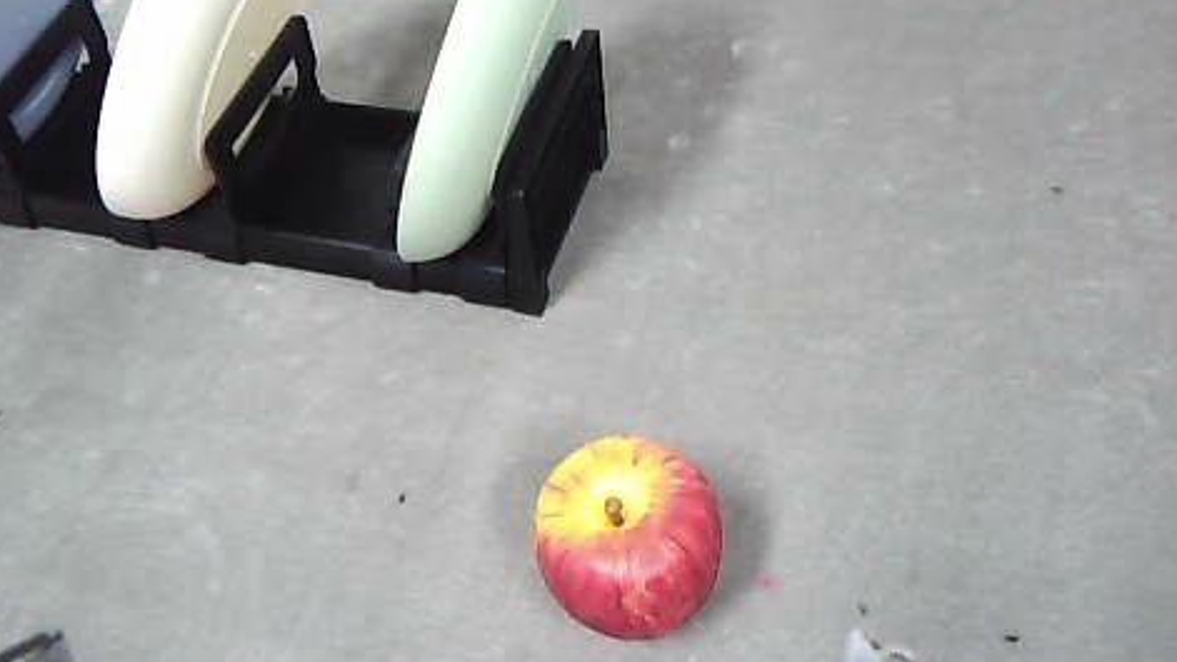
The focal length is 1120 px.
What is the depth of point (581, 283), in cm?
55.3
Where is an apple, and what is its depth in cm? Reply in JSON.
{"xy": [628, 538], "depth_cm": 39.7}
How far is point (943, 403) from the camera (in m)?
0.482
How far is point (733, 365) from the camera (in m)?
0.510
